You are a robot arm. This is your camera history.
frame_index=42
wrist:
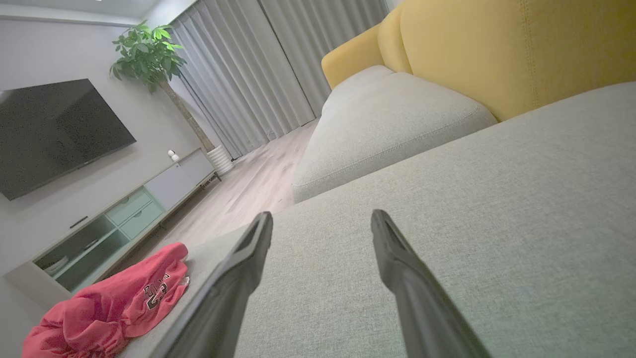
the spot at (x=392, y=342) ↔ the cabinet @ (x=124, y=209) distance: 2.5 m
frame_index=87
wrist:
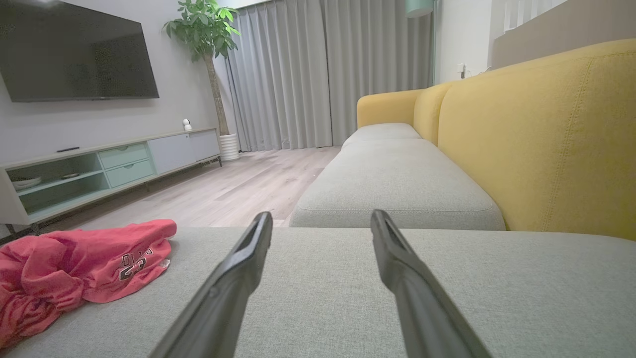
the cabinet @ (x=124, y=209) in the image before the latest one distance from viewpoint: 2.0 m
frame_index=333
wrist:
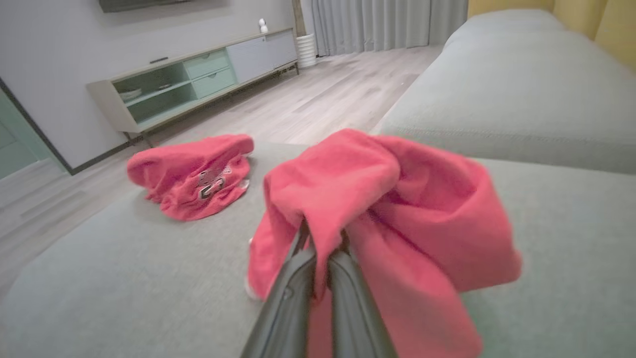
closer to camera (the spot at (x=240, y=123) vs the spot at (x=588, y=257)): the spot at (x=588, y=257)
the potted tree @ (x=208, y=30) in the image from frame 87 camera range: 2.9 m
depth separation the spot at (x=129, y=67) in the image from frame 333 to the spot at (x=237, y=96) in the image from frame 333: 0.8 m
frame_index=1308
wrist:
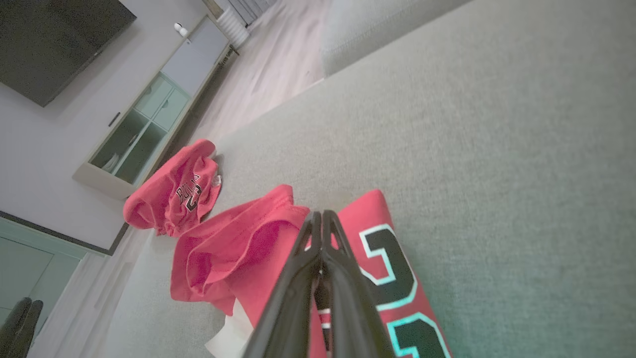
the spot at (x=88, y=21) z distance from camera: 1.9 m
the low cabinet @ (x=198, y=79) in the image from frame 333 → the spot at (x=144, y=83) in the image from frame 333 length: 0.4 m
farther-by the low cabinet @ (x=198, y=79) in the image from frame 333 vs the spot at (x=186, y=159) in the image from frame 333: 1.7 m
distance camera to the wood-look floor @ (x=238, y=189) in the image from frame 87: 2.1 m
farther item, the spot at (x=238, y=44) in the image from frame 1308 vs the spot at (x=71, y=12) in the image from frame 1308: the spot at (x=238, y=44) in the image from frame 1308
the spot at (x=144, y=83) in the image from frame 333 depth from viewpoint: 1.8 m
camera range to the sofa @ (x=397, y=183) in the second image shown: 0.7 m
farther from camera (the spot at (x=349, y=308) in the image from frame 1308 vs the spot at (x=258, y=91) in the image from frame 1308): the spot at (x=258, y=91) in the image from frame 1308
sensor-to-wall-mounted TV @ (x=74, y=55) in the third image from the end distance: 1.8 m
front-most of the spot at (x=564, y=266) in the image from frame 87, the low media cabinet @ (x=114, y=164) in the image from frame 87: the spot at (x=564, y=266) in the image from frame 87
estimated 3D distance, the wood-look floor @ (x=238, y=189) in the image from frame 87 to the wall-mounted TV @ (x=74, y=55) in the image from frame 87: 1.6 m
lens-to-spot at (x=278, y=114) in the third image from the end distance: 4.0 m
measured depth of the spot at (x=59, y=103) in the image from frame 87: 1.8 m
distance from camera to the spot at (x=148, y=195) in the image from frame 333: 0.4 m
